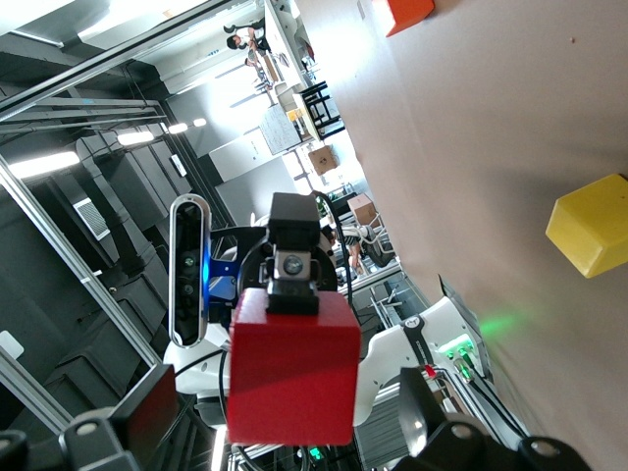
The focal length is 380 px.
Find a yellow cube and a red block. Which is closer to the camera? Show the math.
Yellow cube: pixel (587, 228), depth ≈ 26.6 cm
Red block: pixel (292, 362), depth ≈ 18.3 cm
Comparison: 18.3 < 26.6
Answer: red block
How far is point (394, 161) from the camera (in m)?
0.928
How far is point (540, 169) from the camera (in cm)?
37.2
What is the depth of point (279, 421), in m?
0.189
